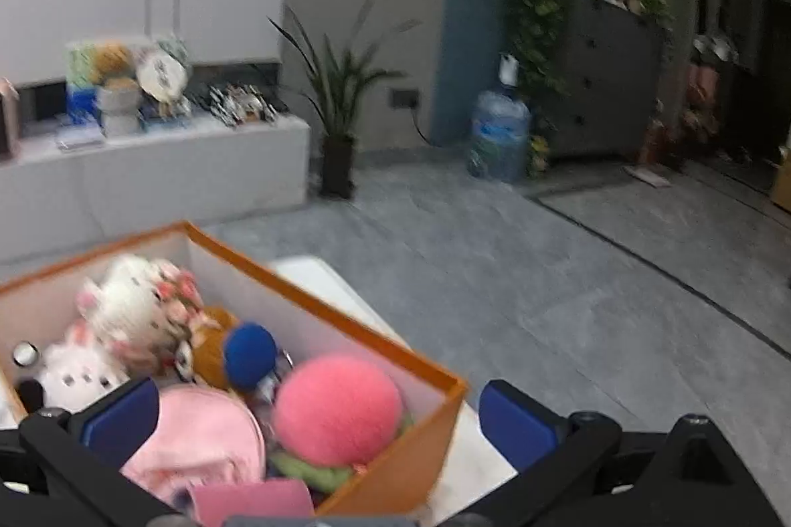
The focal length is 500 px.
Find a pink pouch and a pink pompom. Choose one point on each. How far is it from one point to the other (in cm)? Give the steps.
Pink pouch: at (205, 440), depth ~ 29.1 cm
Pink pompom: at (338, 410), depth ~ 29.2 cm
Gap in the image plane ~ 8.5 cm
Depth gap = 29.2 - 29.1 = 0.1 cm
Straight-line distance = sqrt(gap in the image plane**2 + depth gap**2) = sqrt(8.5**2 + 0.1**2) = 8.5 cm
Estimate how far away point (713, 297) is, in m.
1.415
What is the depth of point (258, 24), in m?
1.656
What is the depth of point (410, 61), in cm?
205.3
